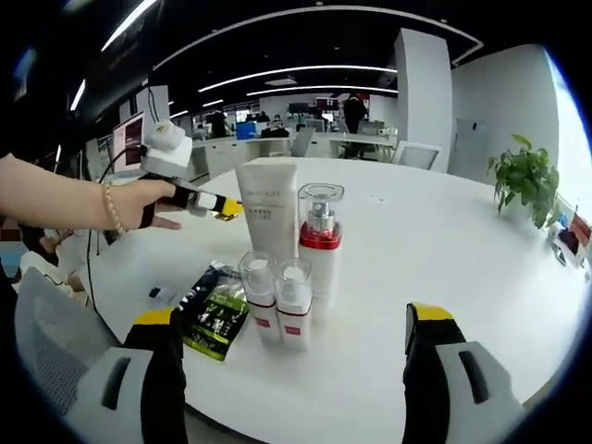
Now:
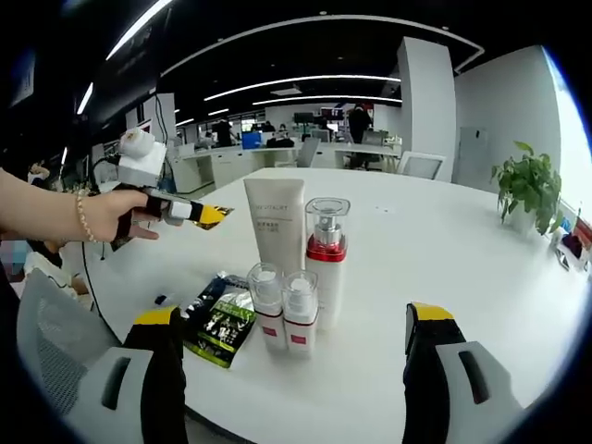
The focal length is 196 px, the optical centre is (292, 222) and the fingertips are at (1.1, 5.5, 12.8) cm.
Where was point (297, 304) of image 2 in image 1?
[290, 294]
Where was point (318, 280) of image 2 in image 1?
[312, 269]
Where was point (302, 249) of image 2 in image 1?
[294, 236]
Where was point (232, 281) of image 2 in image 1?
[226, 272]
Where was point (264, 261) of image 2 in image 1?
[256, 249]
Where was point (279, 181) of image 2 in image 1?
[271, 167]
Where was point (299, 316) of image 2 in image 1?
[292, 306]
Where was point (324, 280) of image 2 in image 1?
[317, 269]
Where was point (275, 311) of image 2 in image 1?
[267, 301]
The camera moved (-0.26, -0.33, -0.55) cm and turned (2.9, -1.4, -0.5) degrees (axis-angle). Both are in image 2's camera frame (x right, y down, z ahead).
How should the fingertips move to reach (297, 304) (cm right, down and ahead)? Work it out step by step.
Same point in image 1: (290, 294)
Lens distortion: small
Without the rotation = (290, 294) rotated by (-2.9, 1.4, 0.5) degrees = (294, 305)
Disparity in x = 294 - 297 = -3 px, too small to triangulate
Estimated depth ≈ 14.8 cm
Right of the camera ≈ 0.4 cm
Down from the camera ≈ 6.6 cm
Offset = (right, down, depth) - fingertips = (0.4, 6.6, 14.8) - (1.1, 5.5, 12.8) = (-0.7, 1.1, 2.0) cm
Would closing now pinch that exact spot? no
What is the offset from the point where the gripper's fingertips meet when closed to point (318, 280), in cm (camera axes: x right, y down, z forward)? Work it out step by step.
Same point in image 1: (312, 269)
Lens distortion: small
Without the rotation = (312, 269) rotated by (-2.9, 1.4, 0.5) degrees = (317, 280)
Disparity in x = 317 - 318 = -1 px, too small to triangulate
Estimated depth ≈ 18.6 cm
Right of the camera ≈ 2.5 cm
Down from the camera ≈ 5.7 cm
Offset = (right, down, depth) - fingertips = (2.5, 5.7, 18.6) - (1.1, 5.5, 12.8) = (1.4, 0.2, 5.8) cm
Would closing now pinch that exact spot? no
